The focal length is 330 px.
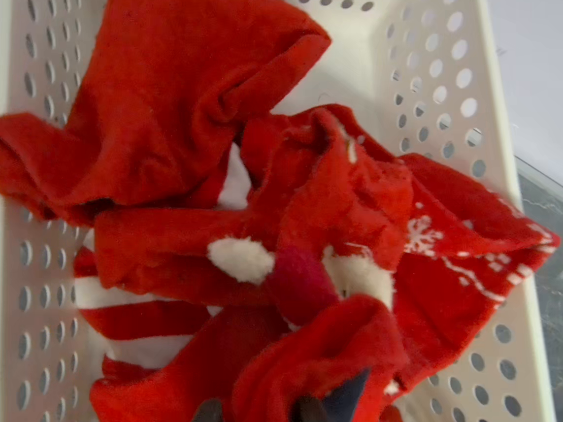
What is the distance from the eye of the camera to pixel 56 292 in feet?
0.426

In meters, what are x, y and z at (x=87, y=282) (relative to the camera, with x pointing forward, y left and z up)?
(0.150, 0.093, -0.032)

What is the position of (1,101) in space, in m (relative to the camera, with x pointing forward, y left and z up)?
(0.103, 0.092, 0.034)

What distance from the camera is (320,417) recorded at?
69mm

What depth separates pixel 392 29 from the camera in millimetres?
231

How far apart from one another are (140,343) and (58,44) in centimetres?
13.5

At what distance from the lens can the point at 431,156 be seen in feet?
0.658

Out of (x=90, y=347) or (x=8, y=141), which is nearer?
(x=8, y=141)

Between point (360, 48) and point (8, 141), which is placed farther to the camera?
point (360, 48)

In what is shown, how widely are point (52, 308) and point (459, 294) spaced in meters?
0.166

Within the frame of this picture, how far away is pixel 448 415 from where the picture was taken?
0.612 feet

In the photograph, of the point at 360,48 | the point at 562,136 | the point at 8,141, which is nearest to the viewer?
the point at 8,141

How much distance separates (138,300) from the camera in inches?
5.94

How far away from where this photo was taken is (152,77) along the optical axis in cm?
12.9

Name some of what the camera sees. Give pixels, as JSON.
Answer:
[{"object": "red sock", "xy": [318, 343]}]

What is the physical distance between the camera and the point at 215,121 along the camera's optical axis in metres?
0.158

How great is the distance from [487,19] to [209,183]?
0.499ft

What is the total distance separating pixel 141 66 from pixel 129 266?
7.2cm
